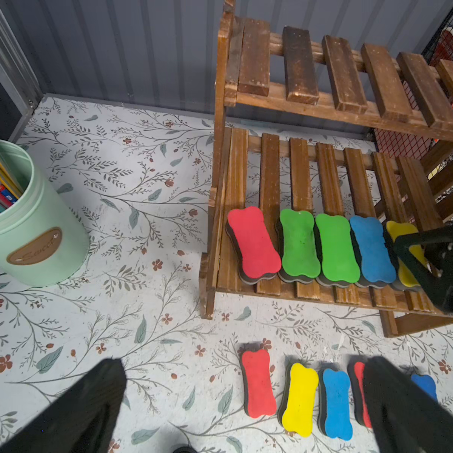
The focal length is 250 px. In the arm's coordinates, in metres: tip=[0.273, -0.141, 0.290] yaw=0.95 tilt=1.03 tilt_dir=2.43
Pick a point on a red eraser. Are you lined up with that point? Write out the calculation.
Red eraser: at (261, 404)
Spot straight below the gripper: (209, 388)
Error right in the picture ≈ 0.064 m
Error up in the picture ≈ -0.017 m
Picture right, in the arm's axes = (cos(yaw), sin(yaw)) = (cos(0.95), sin(0.95)) = (0.582, 0.813)
Picture up, in the arm's axes = (-sin(yaw), cos(yaw)) = (-0.813, 0.582)
Move = error right × picture right + error up × picture up = 0.064 × (0.582, 0.813) + (-0.017) × (-0.813, 0.582) = (0.051, 0.042) m
Goal = tip + move = (0.273, -0.141) + (0.051, 0.042) = (0.324, -0.099) m
Length of the move = √(0.051² + 0.042²) = 0.066 m
Lined up (within 0.02 m)? 0.066 ≥ 0.02, so no
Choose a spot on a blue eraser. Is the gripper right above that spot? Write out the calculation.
Blue eraser: at (336, 382)
Spot straight below the gripper: (209, 388)
Error right in the picture ≈ 0.168 m
Error up in the picture ≈ 0.004 m
Picture right, in the arm's axes = (cos(yaw), sin(yaw)) = (cos(0.95), sin(0.95)) = (0.582, 0.813)
Picture up, in the arm's axes = (-sin(yaw), cos(yaw)) = (-0.813, 0.582)
Move = error right × picture right + error up × picture up = 0.168 × (0.582, 0.813) + 0.004 × (-0.813, 0.582) = (0.095, 0.139) m
Goal = tip + move = (0.273, -0.141) + (0.095, 0.139) = (0.368, -0.002) m
Length of the move = √(0.095² + 0.139²) = 0.168 m
Lined up (within 0.02 m)? 0.168 ≥ 0.02, so no
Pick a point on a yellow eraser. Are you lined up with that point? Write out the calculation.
Yellow eraser: at (304, 376)
Spot straight below the gripper: (209, 388)
Error right in the picture ≈ 0.124 m
Error up in the picture ≈ 0.011 m
Picture right, in the arm's axes = (cos(yaw), sin(yaw)) = (cos(0.95), sin(0.95)) = (0.582, 0.813)
Picture up, in the arm's axes = (-sin(yaw), cos(yaw)) = (-0.813, 0.582)
Move = error right × picture right + error up × picture up = 0.124 × (0.582, 0.813) + 0.011 × (-0.813, 0.582) = (0.063, 0.107) m
Goal = tip + move = (0.273, -0.141) + (0.063, 0.107) = (0.336, -0.034) m
Length of the move = √(0.063² + 0.107²) = 0.124 m
Lined up (within 0.02 m)? 0.124 ≥ 0.02, so no
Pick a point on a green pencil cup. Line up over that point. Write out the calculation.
Green pencil cup: at (32, 241)
Spot straight below the gripper: (209, 388)
Error right in the picture ≈ -0.207 m
Error up in the picture ≈ 0.130 m
Picture right, in the arm's axes = (cos(yaw), sin(yaw)) = (cos(0.95), sin(0.95)) = (0.582, 0.813)
Picture up, in the arm's axes = (-sin(yaw), cos(yaw)) = (-0.813, 0.582)
Move = error right × picture right + error up × picture up = -0.207 × (0.582, 0.813) + 0.130 × (-0.813, 0.582) = (-0.226, -0.093) m
Goal = tip + move = (0.273, -0.141) + (-0.226, -0.093) = (0.047, -0.234) m
Length of the move = √((-0.226)² + (-0.093)²) = 0.244 m
Lined up to begin with (within 0.02 m)? 0.244 ≥ 0.02, so no
